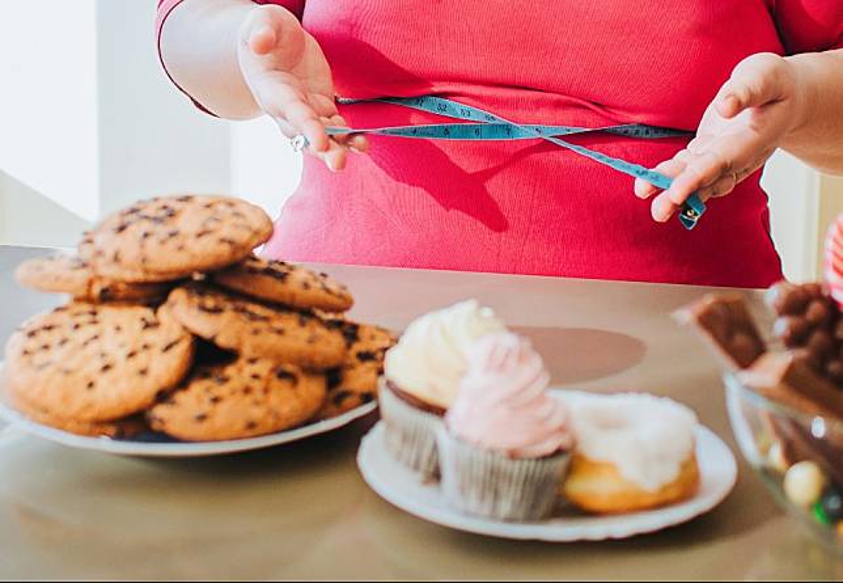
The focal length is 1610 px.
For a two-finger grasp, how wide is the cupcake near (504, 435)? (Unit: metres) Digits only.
0.067
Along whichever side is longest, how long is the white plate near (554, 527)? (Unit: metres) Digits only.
0.184
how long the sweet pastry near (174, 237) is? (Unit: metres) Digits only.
0.114
